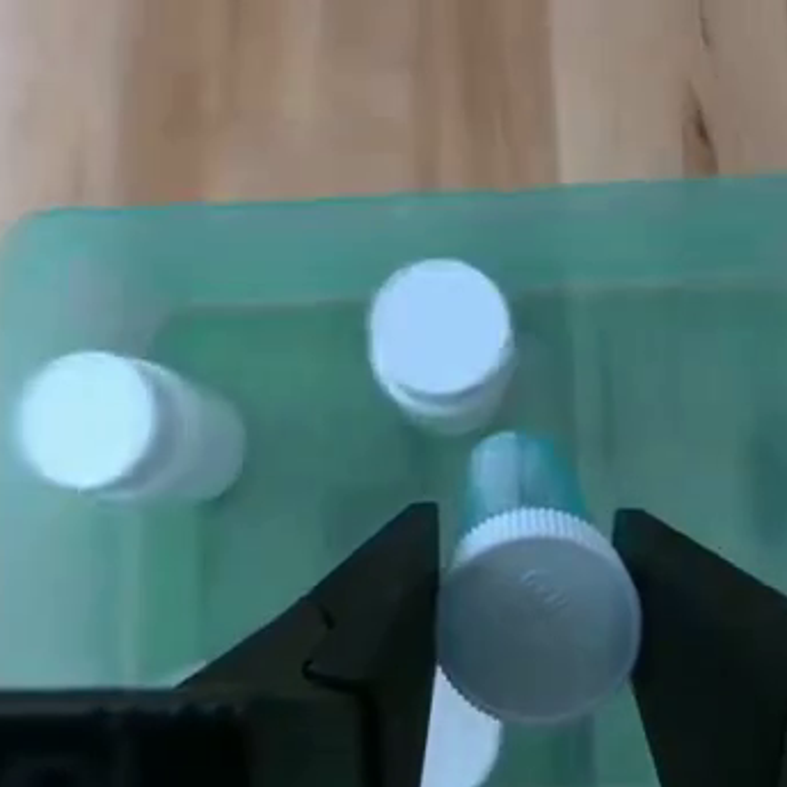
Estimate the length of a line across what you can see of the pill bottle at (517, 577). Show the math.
True size: about 2.2 cm
Edges: (444, 577), (630, 577)
Size in the image = 630 - 444 = 186 px
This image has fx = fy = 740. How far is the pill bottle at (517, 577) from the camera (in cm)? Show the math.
Distance = focal length * true size / size in the image = 740 * 2.2 / 186 = 8.8 cm
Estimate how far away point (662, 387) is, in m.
0.256
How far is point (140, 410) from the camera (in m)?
0.185
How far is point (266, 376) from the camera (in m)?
0.261
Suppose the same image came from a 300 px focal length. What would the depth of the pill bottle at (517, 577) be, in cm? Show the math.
Distance = focal length * true size / size in the image = 300 * 2.2 / 186 = 3.5 cm
